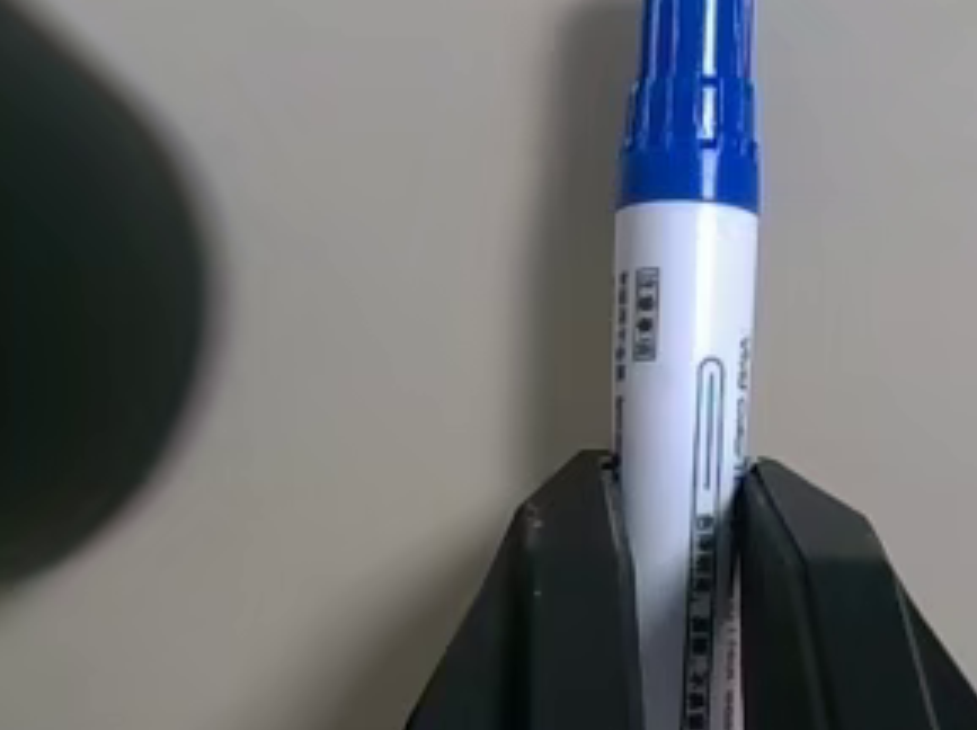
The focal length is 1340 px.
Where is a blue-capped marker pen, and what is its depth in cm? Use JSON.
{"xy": [684, 217], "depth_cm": 11.8}
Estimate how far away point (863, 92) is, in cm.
13.7
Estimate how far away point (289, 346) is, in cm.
14.5
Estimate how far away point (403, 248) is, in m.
0.144
